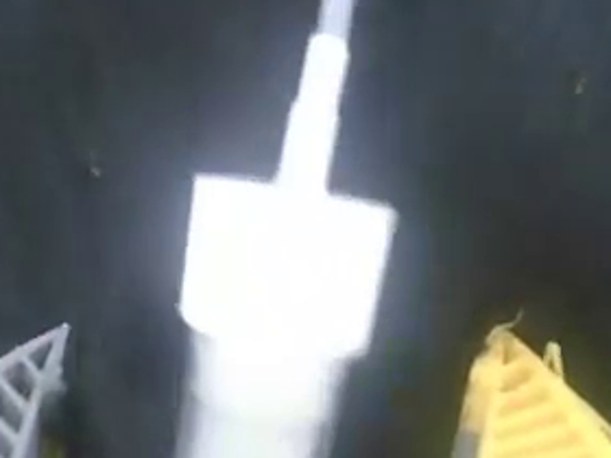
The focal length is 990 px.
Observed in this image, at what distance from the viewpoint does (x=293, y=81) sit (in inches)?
4.97

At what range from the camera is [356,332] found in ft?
0.391

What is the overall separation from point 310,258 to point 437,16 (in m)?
0.035

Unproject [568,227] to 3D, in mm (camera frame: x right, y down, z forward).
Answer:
(32, 0, 126)

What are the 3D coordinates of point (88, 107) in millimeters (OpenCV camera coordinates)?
(-28, -16, 128)

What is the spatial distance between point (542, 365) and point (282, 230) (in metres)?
0.034

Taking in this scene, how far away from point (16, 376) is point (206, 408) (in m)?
0.023

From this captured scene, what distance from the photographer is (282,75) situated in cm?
12.6

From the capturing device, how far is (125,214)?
0.128 m

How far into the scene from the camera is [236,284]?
0.113 meters

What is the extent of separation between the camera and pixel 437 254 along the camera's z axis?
126 mm

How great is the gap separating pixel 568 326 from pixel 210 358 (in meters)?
0.044

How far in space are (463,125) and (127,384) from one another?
54 millimetres

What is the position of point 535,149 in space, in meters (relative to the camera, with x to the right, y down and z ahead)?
(0.028, -0.010, 0.125)

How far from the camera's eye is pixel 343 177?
12.6 centimetres

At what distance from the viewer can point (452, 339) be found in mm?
126

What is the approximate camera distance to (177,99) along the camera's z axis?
127 mm
